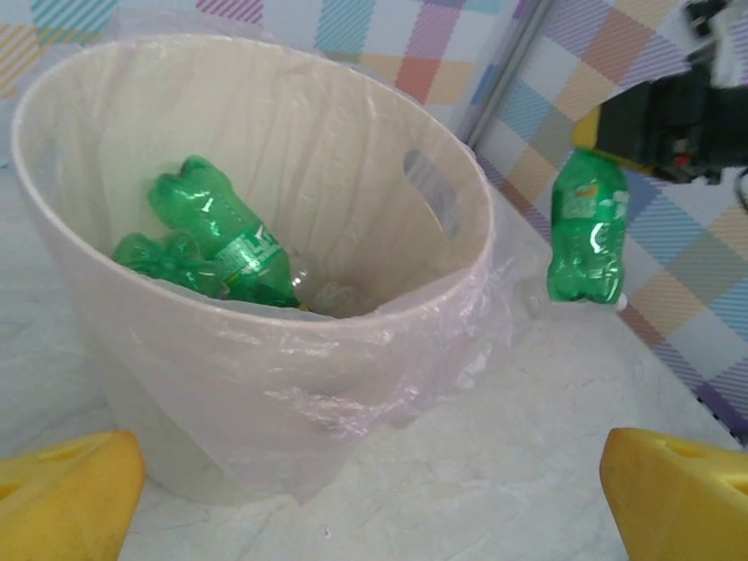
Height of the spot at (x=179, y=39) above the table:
296 mm
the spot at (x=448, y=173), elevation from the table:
278 mm
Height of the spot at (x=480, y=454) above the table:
0 mm
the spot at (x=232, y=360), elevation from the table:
283 mm
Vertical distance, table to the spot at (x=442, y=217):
249 mm
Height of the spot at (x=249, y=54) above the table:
289 mm
